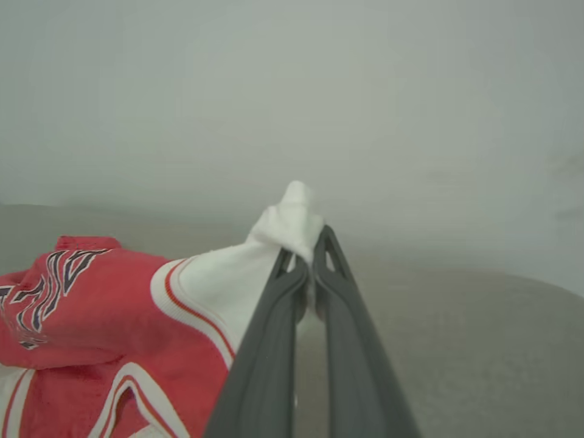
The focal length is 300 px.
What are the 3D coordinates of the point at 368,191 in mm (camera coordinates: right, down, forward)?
(134, -49, 512)

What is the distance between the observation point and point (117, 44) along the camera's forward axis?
1.633 feet

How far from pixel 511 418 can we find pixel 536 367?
0.070 m

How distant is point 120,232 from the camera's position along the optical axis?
1.716 ft

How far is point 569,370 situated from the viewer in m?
0.274

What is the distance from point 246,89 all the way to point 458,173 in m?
0.361

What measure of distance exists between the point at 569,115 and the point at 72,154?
921 mm

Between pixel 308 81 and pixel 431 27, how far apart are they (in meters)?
0.177

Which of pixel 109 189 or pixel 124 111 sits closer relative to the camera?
pixel 124 111

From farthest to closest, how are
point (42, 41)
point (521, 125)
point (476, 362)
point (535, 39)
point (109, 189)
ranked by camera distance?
point (109, 189) → point (42, 41) → point (521, 125) → point (535, 39) → point (476, 362)

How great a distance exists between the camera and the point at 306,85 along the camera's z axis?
1.455 ft

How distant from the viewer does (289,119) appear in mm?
482

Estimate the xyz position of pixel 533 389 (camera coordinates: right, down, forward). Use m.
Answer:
(0.229, 0.162, 0.261)

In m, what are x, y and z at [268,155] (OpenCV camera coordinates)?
(-0.041, -0.114, 0.531)

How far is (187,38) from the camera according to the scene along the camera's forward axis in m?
0.458

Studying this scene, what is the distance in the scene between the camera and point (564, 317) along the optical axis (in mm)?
329

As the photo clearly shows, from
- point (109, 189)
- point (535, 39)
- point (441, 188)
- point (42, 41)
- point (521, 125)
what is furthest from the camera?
point (109, 189)

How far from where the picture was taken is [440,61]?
37.3 cm

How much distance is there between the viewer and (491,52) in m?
0.350

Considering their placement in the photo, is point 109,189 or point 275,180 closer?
point 275,180

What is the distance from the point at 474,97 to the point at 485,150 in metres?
0.081

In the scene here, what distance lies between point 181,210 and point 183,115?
225 millimetres

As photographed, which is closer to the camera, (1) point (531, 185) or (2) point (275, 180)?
(1) point (531, 185)
